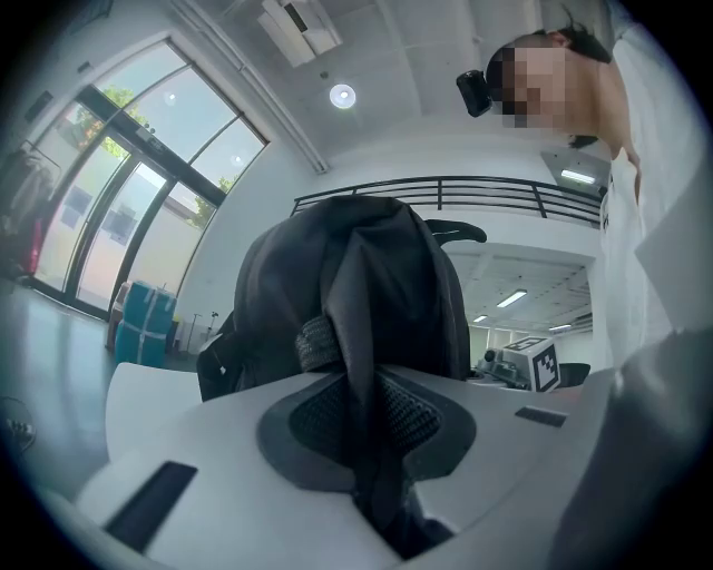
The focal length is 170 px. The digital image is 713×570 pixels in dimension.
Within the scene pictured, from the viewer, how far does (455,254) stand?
2.34 metres

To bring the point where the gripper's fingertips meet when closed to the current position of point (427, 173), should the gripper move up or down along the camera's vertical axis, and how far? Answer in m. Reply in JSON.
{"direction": "up", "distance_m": 1.967}

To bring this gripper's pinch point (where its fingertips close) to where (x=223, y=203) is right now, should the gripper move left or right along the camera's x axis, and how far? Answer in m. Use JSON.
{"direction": "left", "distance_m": 2.346}

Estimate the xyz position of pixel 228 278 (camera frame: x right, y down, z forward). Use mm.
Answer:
(-2258, -86, 2536)

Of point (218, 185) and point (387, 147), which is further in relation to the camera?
point (387, 147)

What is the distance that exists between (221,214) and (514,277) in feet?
16.99

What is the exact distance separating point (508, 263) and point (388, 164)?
2.81 meters

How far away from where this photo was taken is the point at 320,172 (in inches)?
147.76

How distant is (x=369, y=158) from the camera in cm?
318.2

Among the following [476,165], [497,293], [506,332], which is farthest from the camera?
[506,332]

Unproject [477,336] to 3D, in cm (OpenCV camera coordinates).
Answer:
(458.7, 203.3, 546.8)

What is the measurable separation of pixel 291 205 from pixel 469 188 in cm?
349.7

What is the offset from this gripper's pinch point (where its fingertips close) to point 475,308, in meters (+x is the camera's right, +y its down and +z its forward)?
(3.513, 0.702, 4.286)

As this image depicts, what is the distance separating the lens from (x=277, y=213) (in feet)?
10.59

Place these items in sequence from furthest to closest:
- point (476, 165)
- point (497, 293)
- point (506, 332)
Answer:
1. point (506, 332)
2. point (497, 293)
3. point (476, 165)

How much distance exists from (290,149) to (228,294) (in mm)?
3434

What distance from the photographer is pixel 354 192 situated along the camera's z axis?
2.93 m

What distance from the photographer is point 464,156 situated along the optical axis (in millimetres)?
2252

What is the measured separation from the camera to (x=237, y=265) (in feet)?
8.71

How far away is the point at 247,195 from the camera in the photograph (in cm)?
264.1

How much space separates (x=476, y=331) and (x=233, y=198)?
323.36 inches

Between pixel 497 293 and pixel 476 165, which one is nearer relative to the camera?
pixel 476 165

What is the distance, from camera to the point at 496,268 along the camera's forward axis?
2233mm

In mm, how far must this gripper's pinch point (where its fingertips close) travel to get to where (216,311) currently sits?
3316

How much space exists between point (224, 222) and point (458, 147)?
4.46m

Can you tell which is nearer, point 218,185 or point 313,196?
point 218,185

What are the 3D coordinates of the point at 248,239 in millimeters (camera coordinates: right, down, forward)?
(-2041, -829, 2793)
